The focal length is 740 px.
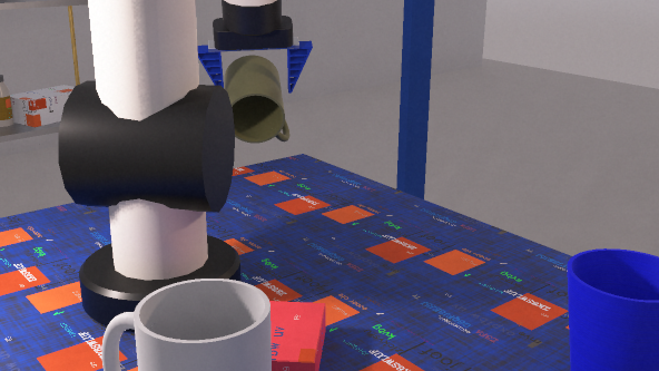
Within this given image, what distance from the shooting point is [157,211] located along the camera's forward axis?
59.9 centimetres

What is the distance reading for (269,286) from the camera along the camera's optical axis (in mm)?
683

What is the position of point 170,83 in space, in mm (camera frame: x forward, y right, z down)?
(573, -122, -79)

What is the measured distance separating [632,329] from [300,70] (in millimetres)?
623

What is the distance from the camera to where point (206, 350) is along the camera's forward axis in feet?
1.250

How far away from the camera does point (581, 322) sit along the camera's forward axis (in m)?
0.500

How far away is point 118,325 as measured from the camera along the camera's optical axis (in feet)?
1.438

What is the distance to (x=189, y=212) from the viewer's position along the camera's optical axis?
2.019ft

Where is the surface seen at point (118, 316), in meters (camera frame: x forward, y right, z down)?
(0.440, -0.124, 0.077)

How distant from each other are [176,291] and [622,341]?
28.9 centimetres

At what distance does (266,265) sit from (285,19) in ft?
1.235

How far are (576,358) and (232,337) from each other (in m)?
0.264

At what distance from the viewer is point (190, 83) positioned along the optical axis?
0.589 metres

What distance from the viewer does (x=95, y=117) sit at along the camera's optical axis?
577mm

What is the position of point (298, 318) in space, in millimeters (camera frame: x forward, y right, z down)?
(575, -24, 103)

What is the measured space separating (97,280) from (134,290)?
0.039 m

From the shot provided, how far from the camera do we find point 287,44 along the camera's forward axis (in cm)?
95.4
